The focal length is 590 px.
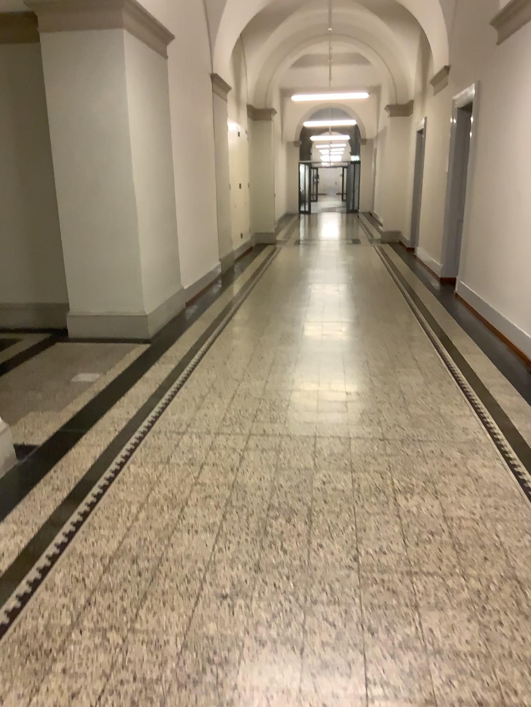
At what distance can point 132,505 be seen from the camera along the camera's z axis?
281 centimetres

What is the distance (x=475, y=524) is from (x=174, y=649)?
55.6 inches

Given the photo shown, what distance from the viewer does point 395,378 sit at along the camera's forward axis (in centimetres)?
447

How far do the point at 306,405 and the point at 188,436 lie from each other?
2.89ft

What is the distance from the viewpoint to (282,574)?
231 cm

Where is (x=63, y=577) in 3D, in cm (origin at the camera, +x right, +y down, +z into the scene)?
(-79, 91, 231)

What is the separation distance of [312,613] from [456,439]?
169cm

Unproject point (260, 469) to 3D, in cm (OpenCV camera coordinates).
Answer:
(-2, 66, 314)

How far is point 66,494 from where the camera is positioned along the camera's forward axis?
9.55 feet

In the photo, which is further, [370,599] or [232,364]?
[232,364]

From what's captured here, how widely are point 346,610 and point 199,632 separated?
0.53 metres

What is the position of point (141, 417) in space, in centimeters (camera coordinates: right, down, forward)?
(-80, 47, 384)

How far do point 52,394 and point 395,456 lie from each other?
2.48 m

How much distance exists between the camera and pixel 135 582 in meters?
2.28

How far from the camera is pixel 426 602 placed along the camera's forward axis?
7.05ft

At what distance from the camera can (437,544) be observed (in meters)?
2.48

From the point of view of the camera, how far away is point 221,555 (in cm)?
243

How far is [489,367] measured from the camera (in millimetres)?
4609

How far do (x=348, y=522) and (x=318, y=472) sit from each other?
0.48 meters
